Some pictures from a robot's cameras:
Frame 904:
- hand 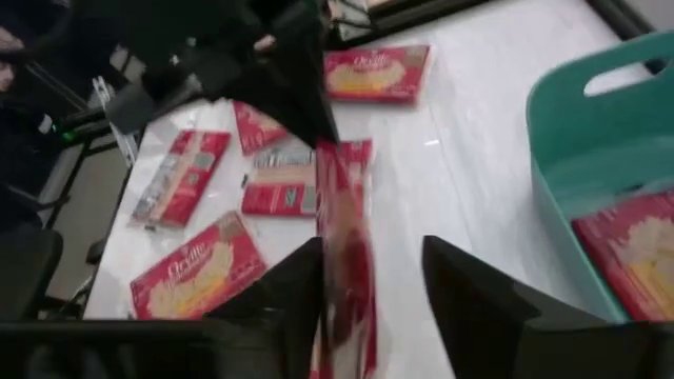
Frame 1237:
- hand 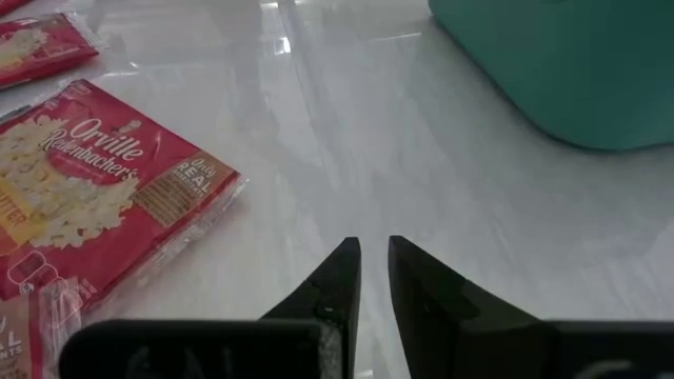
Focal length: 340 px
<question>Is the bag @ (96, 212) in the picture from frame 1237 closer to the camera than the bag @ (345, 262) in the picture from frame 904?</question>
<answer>no</answer>
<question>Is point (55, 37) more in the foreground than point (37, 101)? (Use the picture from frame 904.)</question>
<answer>yes</answer>
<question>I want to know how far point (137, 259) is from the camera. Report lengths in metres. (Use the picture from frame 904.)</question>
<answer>0.456</answer>
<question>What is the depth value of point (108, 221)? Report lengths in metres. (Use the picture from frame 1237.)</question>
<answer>0.161</answer>
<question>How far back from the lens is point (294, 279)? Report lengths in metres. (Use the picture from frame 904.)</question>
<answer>0.073</answer>
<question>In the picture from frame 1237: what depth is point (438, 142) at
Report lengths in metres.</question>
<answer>0.216</answer>
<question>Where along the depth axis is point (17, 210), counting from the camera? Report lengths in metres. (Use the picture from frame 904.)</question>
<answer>1.133</answer>
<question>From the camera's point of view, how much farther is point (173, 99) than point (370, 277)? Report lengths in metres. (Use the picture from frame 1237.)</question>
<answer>0.097</answer>
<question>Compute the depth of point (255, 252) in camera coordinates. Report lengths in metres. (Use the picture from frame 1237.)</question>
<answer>0.164</answer>
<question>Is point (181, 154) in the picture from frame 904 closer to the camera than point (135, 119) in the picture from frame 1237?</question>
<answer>no</answer>
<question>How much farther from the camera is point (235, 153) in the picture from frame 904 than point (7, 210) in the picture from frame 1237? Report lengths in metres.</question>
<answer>0.340</answer>
